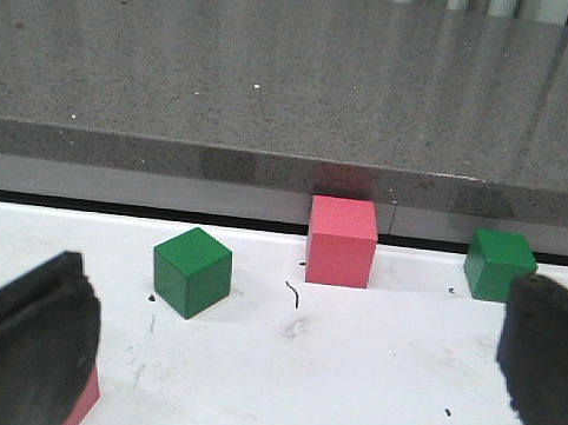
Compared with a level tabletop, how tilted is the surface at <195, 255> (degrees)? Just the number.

1

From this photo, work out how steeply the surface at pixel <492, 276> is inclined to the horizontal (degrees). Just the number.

89

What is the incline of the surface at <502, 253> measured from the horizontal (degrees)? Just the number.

2

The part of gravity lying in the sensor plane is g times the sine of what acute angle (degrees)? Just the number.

54

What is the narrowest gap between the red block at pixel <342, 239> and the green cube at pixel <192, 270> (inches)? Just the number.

2.8

